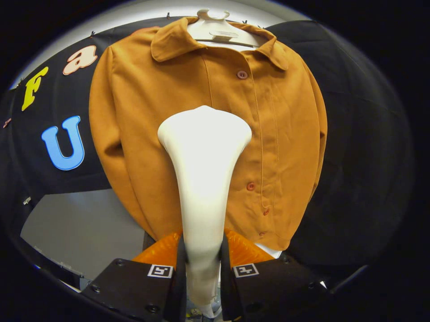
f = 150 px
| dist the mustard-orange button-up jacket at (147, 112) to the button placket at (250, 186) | 20.3 centimetres |
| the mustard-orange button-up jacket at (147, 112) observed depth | 16.2 centimetres |
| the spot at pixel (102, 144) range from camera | 14.9 centimetres |
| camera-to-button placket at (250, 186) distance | 23.8 centimetres |
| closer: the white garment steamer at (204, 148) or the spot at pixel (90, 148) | the white garment steamer at (204, 148) |
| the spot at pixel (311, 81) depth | 21.6 centimetres |
